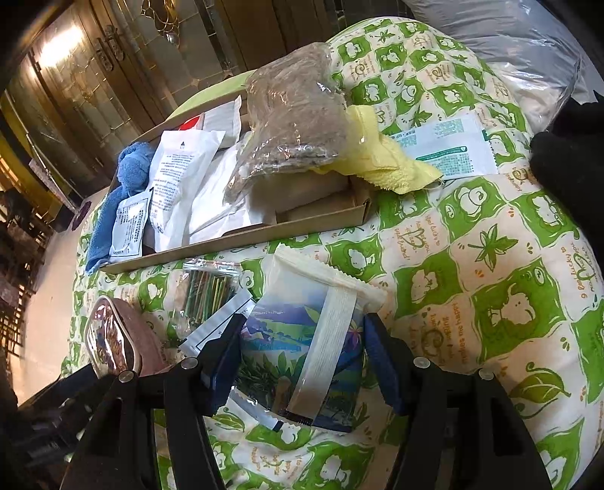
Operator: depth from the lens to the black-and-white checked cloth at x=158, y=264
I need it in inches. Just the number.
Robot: No black-and-white checked cloth visible
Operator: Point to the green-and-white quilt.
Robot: x=491, y=264
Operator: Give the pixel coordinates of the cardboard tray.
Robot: x=227, y=241
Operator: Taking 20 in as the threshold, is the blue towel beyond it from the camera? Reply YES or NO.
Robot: NO
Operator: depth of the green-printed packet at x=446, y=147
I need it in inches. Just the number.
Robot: 5.7
